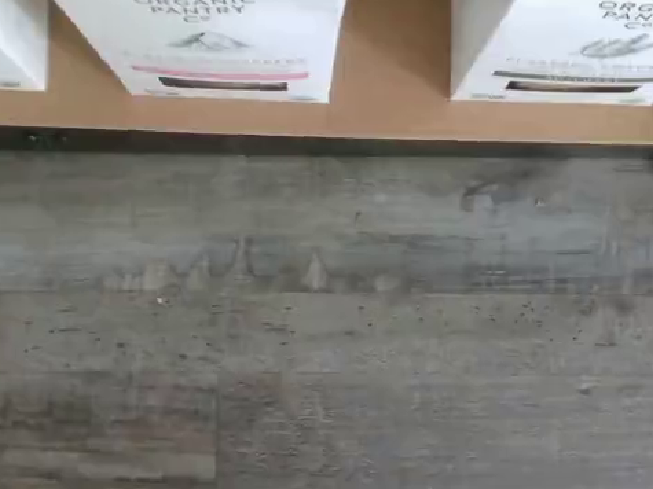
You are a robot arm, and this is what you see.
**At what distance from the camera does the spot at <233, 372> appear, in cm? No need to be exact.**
55

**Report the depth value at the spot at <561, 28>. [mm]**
371

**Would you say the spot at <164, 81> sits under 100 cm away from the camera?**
Yes.

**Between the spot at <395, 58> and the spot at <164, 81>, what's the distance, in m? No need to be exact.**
0.14

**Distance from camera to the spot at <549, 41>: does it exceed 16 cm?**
Yes.

